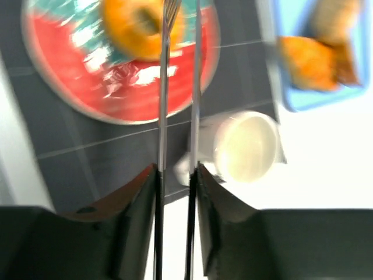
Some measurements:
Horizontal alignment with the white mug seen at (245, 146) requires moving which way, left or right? That's right.
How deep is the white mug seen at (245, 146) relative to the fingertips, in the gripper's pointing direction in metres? About 0.076 metres, forward only.
